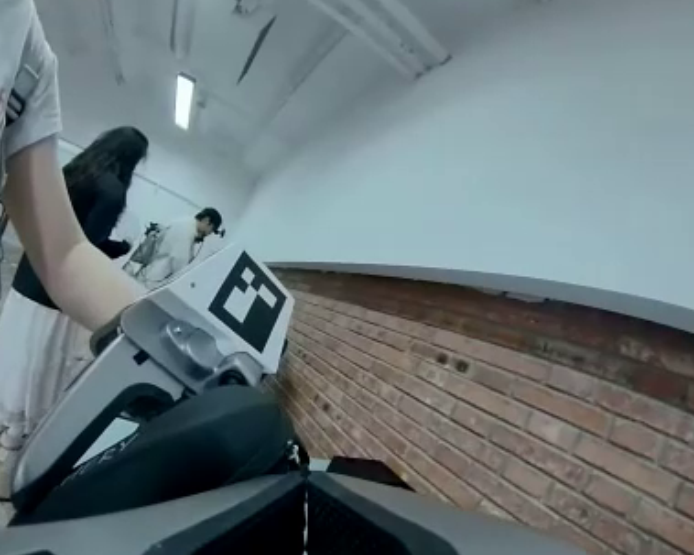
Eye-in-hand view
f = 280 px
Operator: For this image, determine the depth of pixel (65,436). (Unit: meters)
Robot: 0.068
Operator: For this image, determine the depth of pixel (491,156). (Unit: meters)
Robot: 0.865
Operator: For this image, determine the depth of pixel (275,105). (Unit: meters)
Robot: 2.820
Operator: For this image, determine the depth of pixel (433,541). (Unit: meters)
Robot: 0.050
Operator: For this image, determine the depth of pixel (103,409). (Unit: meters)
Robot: 0.090
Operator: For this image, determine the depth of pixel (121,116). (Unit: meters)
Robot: 2.902
